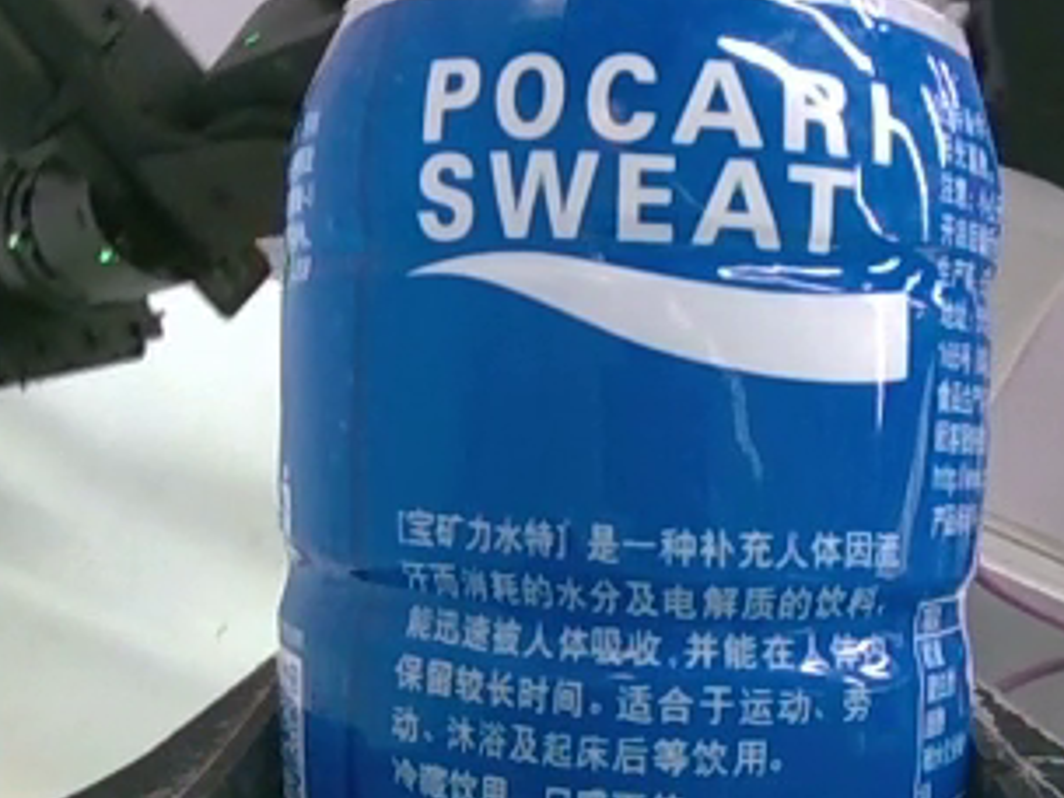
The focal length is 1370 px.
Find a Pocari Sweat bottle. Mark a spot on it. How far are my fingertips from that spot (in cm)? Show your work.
Where the fingertips would meet: at (614, 677), depth ≈ 14.9 cm
Pocari Sweat bottle: at (645, 190), depth ≈ 9.2 cm
Forward = object depth − fingertip depth = 9.2 − 14.9 = -5.7 cm
Right of the fingertips ≈ 0.3 cm
Down from the fingertips ≈ -3.9 cm
Distance = √(forward² + right² + down²) = √((-5.7)² + 0.3² + (-3.9)²) = 6.9 cm
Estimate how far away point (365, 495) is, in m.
0.102
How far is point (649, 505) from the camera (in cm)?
9.4
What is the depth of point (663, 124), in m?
0.091
